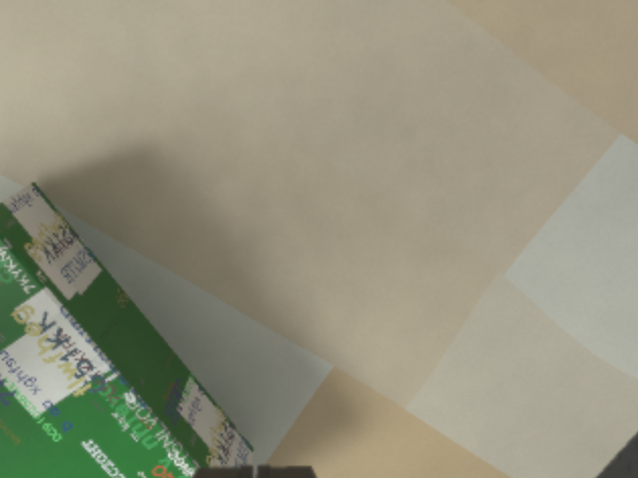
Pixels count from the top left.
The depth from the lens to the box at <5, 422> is 200 mm.
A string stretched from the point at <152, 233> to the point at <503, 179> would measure 101 mm.
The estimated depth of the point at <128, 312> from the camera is 219 mm.
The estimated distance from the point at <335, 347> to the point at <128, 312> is 62 mm.
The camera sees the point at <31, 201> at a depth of 207 mm.
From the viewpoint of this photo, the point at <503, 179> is 213 mm away.
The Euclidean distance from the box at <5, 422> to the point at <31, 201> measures 59 mm.
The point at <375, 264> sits 221 mm from the camera.
